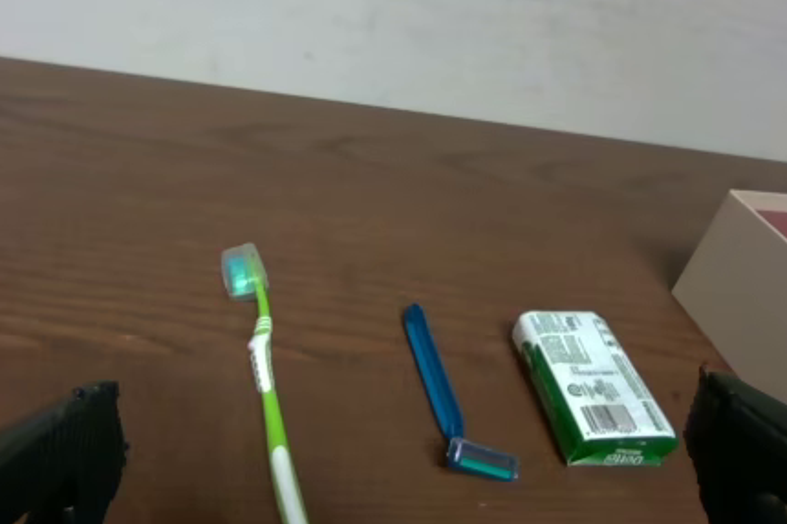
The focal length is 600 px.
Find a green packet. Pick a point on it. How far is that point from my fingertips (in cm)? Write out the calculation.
Where the fingertips would meet: at (388, 408), depth ≈ 9.5 cm
Green packet: at (606, 418), depth ≈ 28.9 cm
Forward = object depth - fingertip depth = 28.9 - 9.5 = 19.4 cm
Right of the fingertips ≈ 10.4 cm
Down from the fingertips ≈ 7.4 cm
Total distance = √(forward² + right² + down²) = √(19.4² + 10.4² + 7.4²) = 23.2 cm
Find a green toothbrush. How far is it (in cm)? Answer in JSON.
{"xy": [246, 277], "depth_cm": 34.5}
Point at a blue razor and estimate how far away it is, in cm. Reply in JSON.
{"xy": [473, 458], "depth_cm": 27.3}
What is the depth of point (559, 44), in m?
0.607
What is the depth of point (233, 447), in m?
0.265
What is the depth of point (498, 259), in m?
0.434
